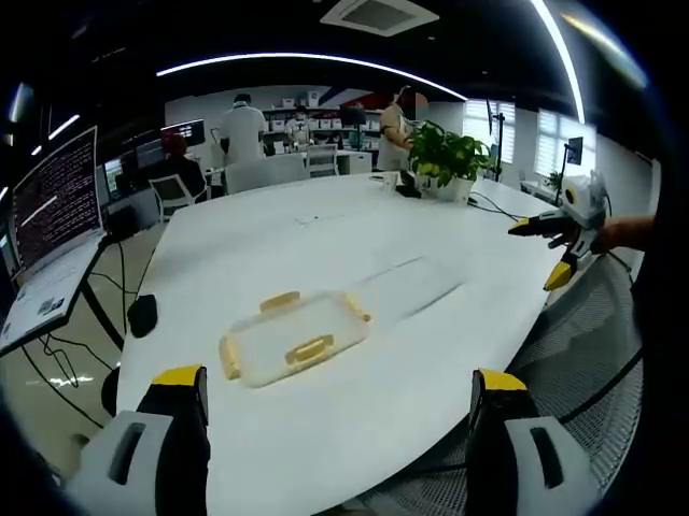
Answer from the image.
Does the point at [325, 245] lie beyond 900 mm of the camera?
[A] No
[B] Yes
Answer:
[A]
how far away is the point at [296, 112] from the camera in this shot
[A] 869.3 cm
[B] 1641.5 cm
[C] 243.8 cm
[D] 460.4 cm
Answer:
[D]
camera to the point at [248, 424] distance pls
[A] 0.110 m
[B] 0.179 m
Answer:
[B]
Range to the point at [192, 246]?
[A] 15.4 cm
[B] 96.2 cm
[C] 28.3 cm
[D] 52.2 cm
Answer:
[D]
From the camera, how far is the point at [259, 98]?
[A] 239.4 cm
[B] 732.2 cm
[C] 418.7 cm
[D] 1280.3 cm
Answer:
[C]
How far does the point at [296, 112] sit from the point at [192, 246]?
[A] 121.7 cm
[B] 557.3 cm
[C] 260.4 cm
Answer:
[B]
